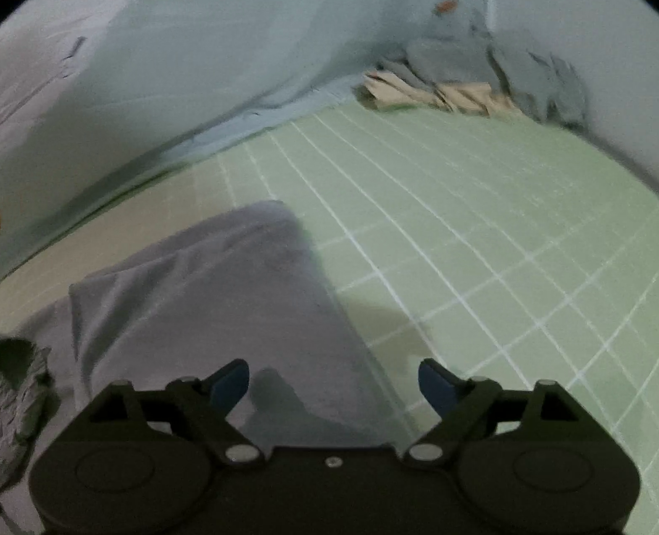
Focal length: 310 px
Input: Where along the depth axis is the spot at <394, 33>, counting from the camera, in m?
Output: Around 0.393 m.
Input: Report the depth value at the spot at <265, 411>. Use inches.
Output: Around 6.9 in.
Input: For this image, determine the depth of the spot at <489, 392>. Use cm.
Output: Around 7.7 cm.
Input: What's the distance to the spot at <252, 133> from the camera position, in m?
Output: Around 0.428 m.
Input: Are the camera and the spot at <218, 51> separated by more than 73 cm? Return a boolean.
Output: False
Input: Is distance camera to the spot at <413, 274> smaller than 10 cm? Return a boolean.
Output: False
